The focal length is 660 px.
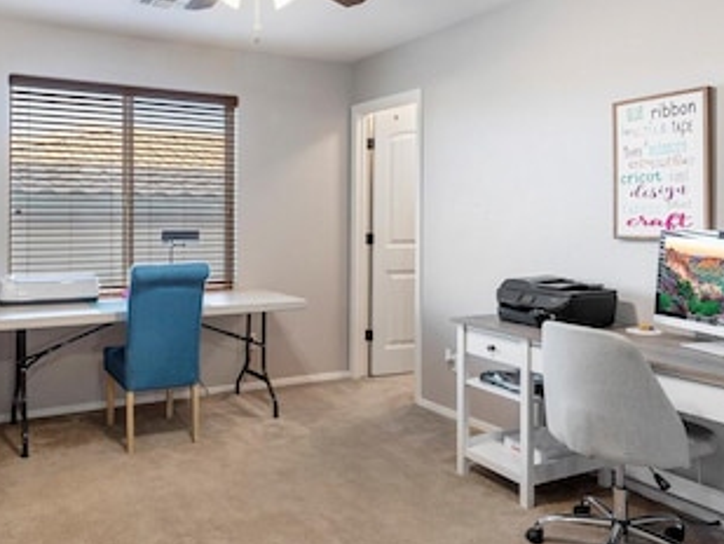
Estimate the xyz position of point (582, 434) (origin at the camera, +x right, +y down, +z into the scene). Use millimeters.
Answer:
(753, 562, 2462)

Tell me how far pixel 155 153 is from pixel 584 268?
2674 millimetres

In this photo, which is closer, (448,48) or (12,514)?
(12,514)

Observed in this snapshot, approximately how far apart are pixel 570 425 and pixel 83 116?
10.6 feet

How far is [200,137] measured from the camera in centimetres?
434

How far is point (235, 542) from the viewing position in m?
2.51

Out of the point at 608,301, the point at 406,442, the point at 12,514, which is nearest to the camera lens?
the point at 12,514

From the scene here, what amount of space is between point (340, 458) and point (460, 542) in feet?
3.06

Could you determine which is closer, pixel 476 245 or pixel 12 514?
pixel 12 514

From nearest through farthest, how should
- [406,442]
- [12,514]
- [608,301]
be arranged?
[12,514], [608,301], [406,442]

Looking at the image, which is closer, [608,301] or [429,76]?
[608,301]

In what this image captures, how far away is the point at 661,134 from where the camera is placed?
9.83 ft

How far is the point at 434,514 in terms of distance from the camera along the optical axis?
9.37ft

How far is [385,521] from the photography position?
109 inches

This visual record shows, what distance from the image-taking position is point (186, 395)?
4.32m

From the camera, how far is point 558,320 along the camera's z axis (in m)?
3.03

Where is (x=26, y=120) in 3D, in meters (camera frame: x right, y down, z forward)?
(-2.02, -0.91, 3.71)

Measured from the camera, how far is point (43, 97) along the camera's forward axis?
3.75 metres

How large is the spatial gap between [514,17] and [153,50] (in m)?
2.22

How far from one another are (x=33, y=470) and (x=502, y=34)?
333 centimetres

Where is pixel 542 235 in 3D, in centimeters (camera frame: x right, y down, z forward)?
(92, -20, 358)

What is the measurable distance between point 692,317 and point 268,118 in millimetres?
2955

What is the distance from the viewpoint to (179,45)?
164 inches
